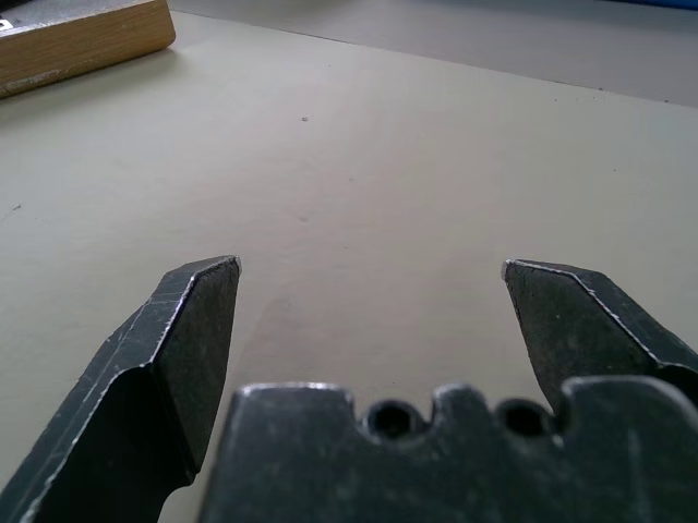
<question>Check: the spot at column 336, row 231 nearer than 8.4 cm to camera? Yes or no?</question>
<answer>No</answer>
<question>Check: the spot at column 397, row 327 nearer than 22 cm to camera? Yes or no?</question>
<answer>Yes</answer>
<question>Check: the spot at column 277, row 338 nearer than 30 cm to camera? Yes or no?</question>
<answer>Yes</answer>
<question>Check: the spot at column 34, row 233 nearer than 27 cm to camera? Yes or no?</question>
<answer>Yes</answer>
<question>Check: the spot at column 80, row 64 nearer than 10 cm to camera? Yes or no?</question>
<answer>No</answer>
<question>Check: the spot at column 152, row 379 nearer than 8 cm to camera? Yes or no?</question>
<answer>Yes</answer>
